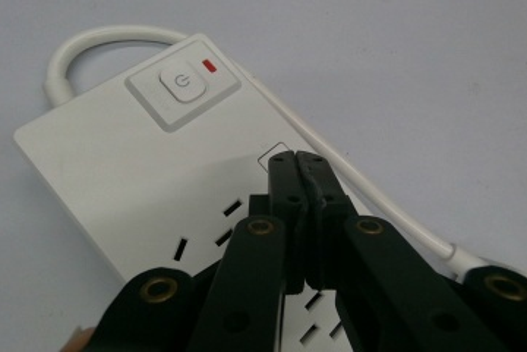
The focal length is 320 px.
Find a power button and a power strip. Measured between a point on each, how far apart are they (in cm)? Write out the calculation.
Power button: pixel (186, 85), depth ≈ 12.8 cm
Power strip: pixel (150, 153), depth ≈ 11.8 cm
Offset in the image plane ≈ 3.0 cm
Depth offset = 12.8 - 11.8 = 1.0 cm
Distance = √(offset in the image plane² + depth offset²) = √(3.0² + 1.0²) = 3.2 cm
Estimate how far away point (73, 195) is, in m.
0.108
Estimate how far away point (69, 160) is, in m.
0.112
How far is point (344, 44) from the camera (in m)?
0.192
